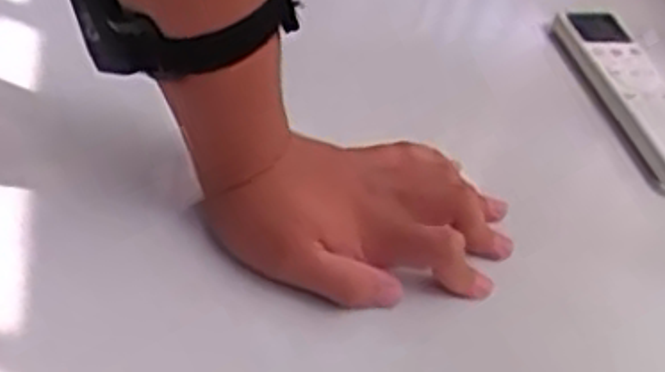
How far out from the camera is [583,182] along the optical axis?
62.39 inches

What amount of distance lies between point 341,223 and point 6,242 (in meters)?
0.162

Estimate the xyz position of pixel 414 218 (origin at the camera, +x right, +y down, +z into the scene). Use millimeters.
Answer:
(39, 15, 507)

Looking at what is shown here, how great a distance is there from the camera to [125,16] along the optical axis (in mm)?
445

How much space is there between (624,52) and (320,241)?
0.293m

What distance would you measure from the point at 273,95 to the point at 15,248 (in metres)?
0.146

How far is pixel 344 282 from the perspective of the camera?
0.481 meters

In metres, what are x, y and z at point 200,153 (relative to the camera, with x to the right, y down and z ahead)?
(-0.064, -0.016, 0.498)

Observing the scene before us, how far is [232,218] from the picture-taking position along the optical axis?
0.500 m

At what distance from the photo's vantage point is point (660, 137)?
0.615 meters

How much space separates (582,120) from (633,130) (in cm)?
97.3

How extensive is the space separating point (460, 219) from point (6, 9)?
0.310 meters

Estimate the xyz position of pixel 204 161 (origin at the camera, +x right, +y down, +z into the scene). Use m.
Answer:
(-0.063, -0.012, 0.499)

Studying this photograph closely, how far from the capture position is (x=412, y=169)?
1.777ft

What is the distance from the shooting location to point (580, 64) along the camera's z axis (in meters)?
0.691

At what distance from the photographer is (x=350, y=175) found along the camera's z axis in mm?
519

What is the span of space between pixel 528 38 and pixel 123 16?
1.341 meters

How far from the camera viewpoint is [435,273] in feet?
1.669
